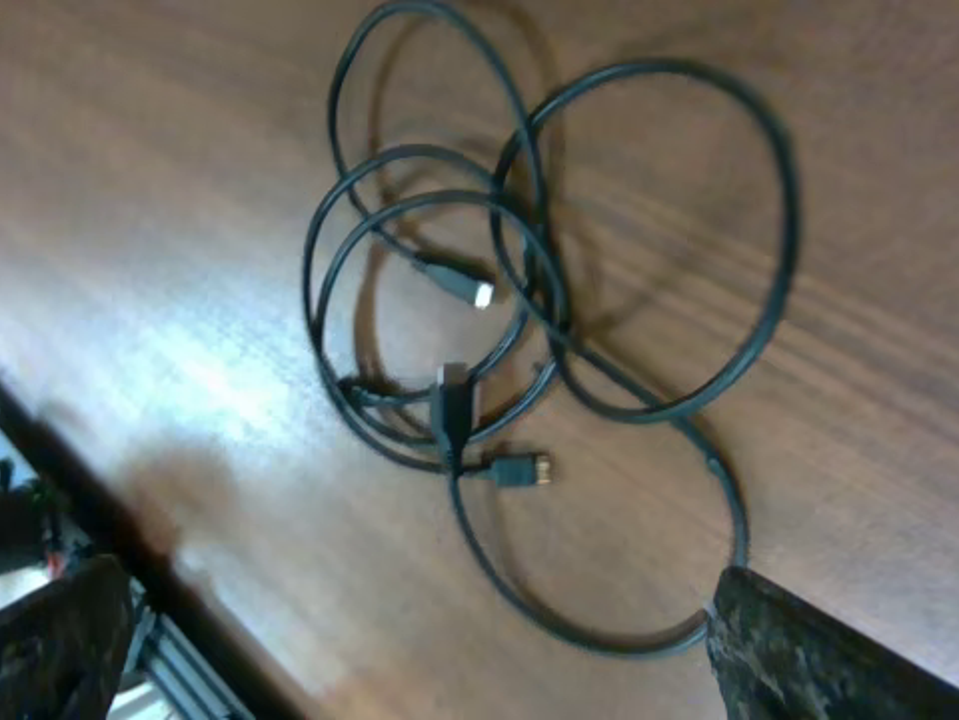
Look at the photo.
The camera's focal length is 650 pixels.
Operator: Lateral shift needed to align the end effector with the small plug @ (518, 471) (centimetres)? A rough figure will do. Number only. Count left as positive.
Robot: -4
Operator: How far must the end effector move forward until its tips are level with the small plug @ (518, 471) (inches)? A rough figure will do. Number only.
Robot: 7
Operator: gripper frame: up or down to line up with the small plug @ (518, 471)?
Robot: down
